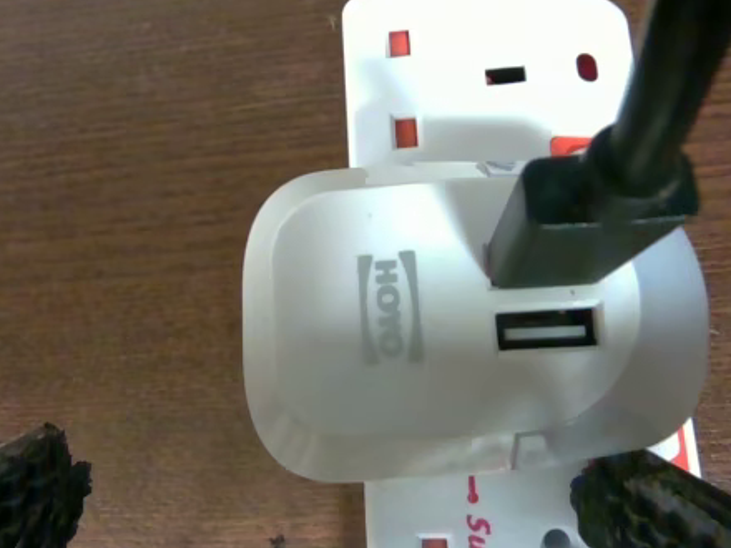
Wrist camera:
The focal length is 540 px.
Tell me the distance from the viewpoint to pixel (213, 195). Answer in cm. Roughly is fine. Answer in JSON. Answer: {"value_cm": 15}
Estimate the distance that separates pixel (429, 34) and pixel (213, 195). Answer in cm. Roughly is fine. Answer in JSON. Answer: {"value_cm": 7}
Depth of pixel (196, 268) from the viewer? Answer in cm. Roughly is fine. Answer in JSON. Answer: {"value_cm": 15}
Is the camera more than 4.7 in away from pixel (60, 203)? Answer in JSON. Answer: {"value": true}
